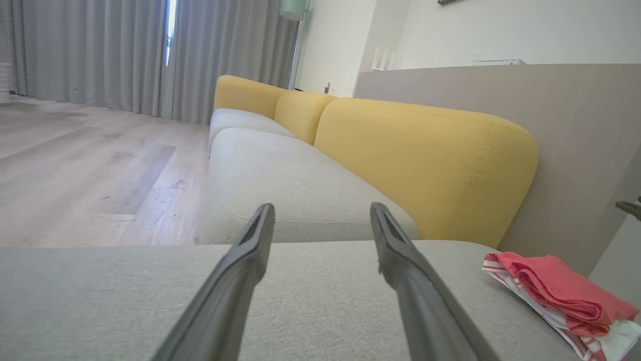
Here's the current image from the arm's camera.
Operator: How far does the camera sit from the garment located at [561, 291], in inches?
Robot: 11.8
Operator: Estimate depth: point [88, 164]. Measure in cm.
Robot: 129.4
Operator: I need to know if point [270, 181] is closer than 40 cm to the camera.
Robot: No
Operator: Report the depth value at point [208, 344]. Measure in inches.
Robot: 2.1
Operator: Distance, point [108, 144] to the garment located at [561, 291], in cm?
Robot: 230.8
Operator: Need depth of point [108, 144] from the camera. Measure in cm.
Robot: 166.9
